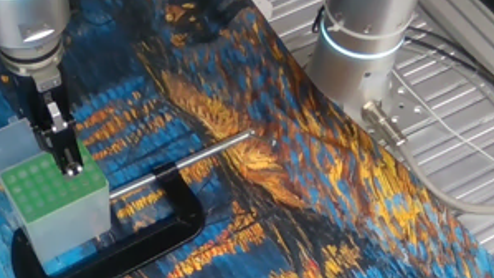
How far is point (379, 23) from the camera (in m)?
1.050
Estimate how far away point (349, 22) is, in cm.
106.5
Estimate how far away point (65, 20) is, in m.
0.780
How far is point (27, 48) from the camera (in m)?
0.770
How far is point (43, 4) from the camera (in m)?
0.732
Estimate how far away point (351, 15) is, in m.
1.055
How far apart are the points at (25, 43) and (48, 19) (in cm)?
3.5
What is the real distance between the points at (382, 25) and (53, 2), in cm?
51.2
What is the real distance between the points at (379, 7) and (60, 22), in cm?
47.2
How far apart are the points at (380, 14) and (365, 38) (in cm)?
4.9
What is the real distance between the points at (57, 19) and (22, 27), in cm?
3.9
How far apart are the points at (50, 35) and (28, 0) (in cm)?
5.4
